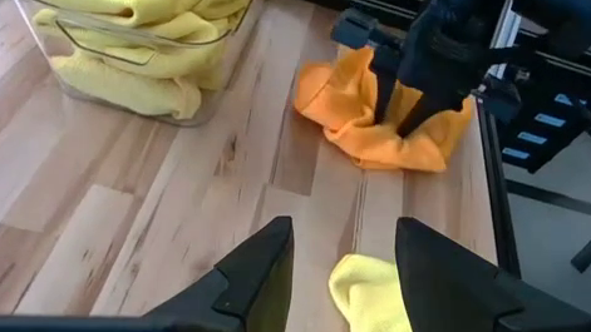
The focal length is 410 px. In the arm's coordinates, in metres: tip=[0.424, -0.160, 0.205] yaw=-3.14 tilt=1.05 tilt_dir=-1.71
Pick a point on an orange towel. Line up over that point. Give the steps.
Orange towel: at (375, 137)
Going straight down, the gripper lands: below the image
Gap right in the image ≈ 0.095 m
Gap up in the image ≈ 0.223 m
Image right, in the arm's axes = (cos(yaw), sin(yaw)) = (cos(-3.14), sin(-3.14)) = (-1.000, -0.002)
Image up, in the arm's axes = (-sin(yaw), cos(yaw)) = (0.002, -1.000)
Move = gap right × image right + gap up × image up = 0.095 × (-1.000, -0.002) + 0.223 × (0.002, -1.000) = (-0.095, -0.223) m
Goal = tip + move = (0.424, -0.160) + (-0.095, -0.223) = (0.329, -0.383) m
Distance to move = √((-0.095)² + (-0.223)²) = 0.242 m
Lined up already (within 0.02 m)? 0.242 ≥ 0.02, so no
